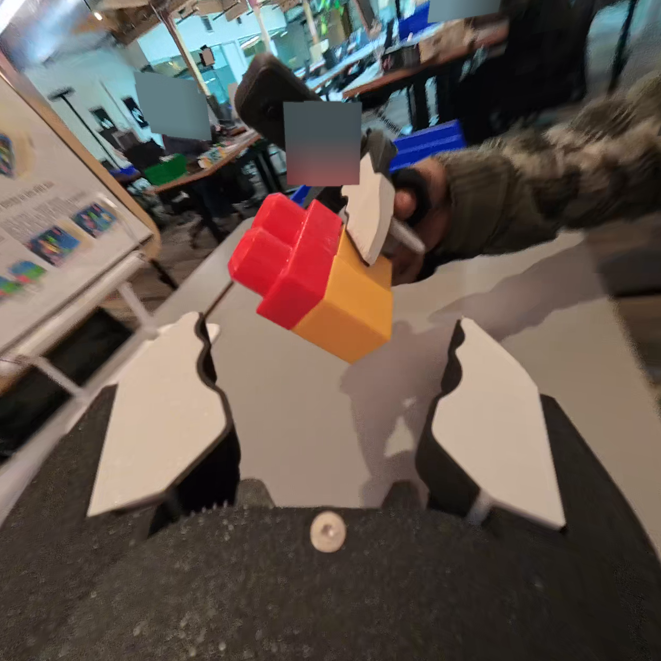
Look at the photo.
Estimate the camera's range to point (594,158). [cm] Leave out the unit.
25.6

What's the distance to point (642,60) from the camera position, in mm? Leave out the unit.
2582

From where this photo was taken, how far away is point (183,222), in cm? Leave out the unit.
412.7

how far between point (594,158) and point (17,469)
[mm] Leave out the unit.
785

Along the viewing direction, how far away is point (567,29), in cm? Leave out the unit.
136.6

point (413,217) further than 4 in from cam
Yes

